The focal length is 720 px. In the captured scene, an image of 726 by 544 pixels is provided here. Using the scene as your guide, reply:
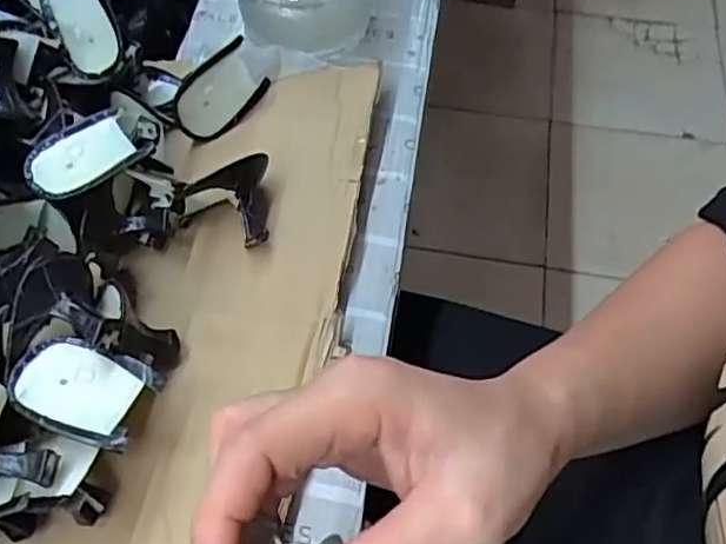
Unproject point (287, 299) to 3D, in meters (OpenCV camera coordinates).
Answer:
(-0.045, 0.016, 0.426)

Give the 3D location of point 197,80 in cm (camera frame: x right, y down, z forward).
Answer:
(-11.0, -12.7, 47.0)

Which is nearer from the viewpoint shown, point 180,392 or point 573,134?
point 180,392

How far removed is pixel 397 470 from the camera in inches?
9.21

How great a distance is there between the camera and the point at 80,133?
16.08 inches

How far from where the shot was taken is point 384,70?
531 millimetres

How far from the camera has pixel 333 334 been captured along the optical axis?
40.9 cm

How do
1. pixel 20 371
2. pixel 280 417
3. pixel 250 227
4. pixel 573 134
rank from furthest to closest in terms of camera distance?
pixel 573 134
pixel 250 227
pixel 20 371
pixel 280 417

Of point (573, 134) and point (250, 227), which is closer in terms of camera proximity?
point (250, 227)

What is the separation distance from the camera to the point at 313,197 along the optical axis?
464 millimetres

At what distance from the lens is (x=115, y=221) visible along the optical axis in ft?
1.389

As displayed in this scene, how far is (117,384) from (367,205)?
20.8cm

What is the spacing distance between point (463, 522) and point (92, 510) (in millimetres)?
208

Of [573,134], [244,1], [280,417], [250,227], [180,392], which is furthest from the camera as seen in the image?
[573,134]

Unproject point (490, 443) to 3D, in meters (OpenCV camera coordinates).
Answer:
(0.040, 0.054, 0.235)

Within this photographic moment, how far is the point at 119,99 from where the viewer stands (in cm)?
47.4

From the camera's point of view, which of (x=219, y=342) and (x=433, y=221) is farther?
(x=433, y=221)

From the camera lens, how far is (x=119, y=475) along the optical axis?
1.207 feet

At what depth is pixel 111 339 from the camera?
1.133ft

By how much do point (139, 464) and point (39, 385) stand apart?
0.068 meters

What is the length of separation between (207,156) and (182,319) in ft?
0.415

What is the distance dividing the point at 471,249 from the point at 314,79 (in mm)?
1351
